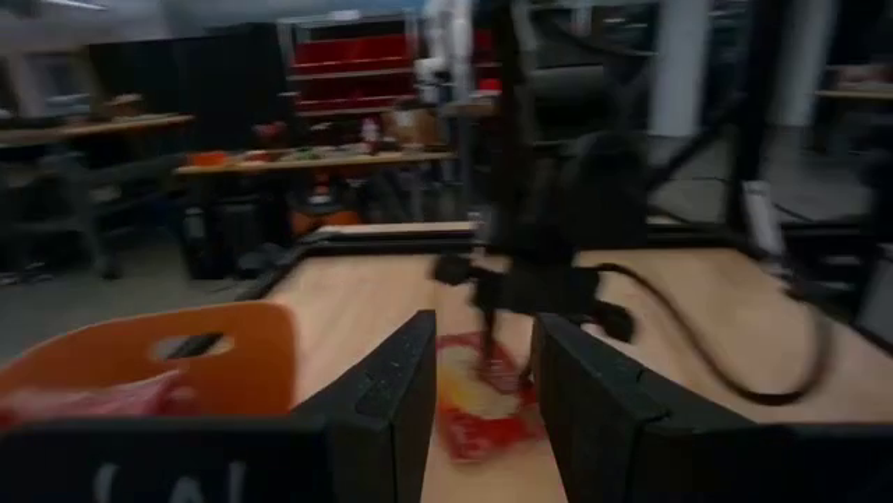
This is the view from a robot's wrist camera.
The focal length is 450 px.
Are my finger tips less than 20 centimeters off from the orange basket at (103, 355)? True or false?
false
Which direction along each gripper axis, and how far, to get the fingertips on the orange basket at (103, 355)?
left 27.8 centimeters, down 13.5 centimeters, forward 20.0 centimeters
